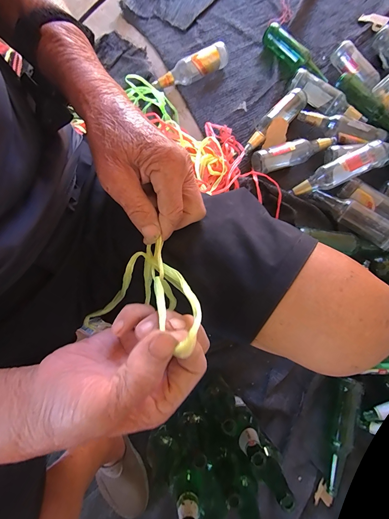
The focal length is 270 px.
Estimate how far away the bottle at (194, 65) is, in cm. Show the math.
Endpoints: (153, 85), (227, 50)
Actual size ≈ 26.5 cm
Size in pixels = √((227 - 153)² + (85 - 50)²) = 82 px
Depth = focal length · actual size / size in pixels = 270 · 26.5 / 82 = 87.3 cm
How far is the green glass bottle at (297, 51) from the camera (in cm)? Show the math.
Endpoints: (269, 24), (326, 82)
Actual size ≈ 27.1 cm
Size in pixels = √((326 - 269)² + (82 - 24)²) = 81 px
Depth = focal length · actual size / size in pixels = 270 · 27.1 / 81 = 90.3 cm
